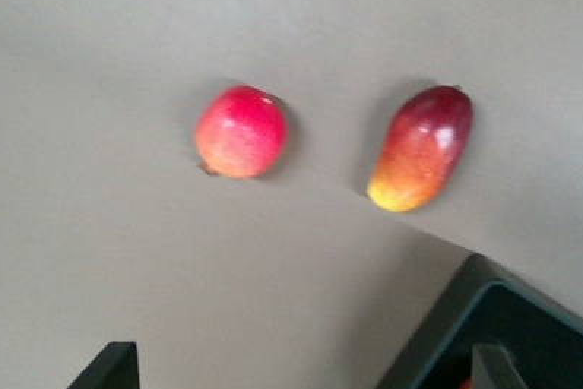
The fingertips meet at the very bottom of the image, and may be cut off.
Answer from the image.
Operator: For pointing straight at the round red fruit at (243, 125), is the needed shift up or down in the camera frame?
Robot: up
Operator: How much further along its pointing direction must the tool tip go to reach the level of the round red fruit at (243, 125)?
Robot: roughly 306 mm
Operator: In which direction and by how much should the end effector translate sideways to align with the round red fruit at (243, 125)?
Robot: left by 70 mm
